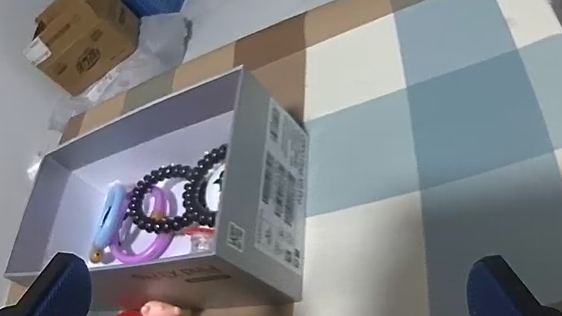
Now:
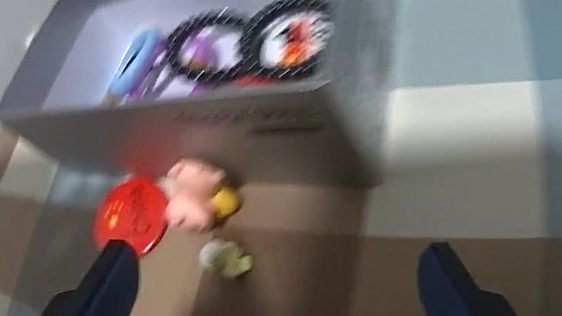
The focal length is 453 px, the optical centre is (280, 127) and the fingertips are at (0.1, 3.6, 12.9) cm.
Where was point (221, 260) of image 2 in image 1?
out of view
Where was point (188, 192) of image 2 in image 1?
out of view
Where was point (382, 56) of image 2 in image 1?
[290, 194]
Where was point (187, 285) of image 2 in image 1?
out of view
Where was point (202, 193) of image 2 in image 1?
out of view
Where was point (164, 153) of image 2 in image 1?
[136, 296]
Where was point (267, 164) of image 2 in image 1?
[216, 293]
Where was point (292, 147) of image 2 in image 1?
[224, 284]
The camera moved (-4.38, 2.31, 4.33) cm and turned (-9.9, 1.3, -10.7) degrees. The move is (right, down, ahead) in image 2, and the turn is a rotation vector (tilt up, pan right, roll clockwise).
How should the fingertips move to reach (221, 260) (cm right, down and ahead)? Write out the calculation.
Same point in image 1: out of view, so can't triangulate
Depth by eye ~ 16.5 cm
Right of the camera ~ -2.3 cm
Down from the camera ~ 5.0 cm
From the fingertips = (right, down, depth) - fingertips = (-2.3, 5.0, 16.5) - (0.1, 3.6, 12.9) = (-2.4, 1.4, 3.6) cm
Between the fingers? no
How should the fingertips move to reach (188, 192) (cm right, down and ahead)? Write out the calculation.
Same point in image 1: out of view, so can't triangulate
Depth by eye ~ 17.0 cm
Right of the camera = (x - centre x) * depth / focal length = (188 - 280) * 17.0 / 453 = -3.5 cm
Down from the camera = (y - centre y) * depth / focal length = (192 - 127) * 17.0 / 453 = 2.4 cm
From the fingertips = (right, down, depth) - fingertips = (-3.5, 2.4, 17.0) - (0.1, 3.6, 12.9) = (-3.6, -1.2, 4.1) cm
Between the fingers? no
